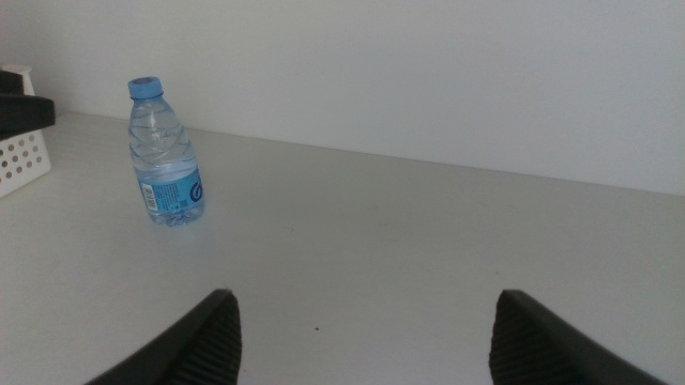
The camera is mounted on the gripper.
[request] Which one's nearer, the bin seen at [24, 160] or the bottle seen at [166, 150]?
[reply] The bottle.
[request] Quick check: the bottle seen at [166, 150] wider than 15 centimetres? (Y/N)
[reply] N.
[request] What would a ruler say the bottle seen at [166, 150] is, lengthwise, in centimeters? Roughly is fine.
[reply] 17 centimetres.
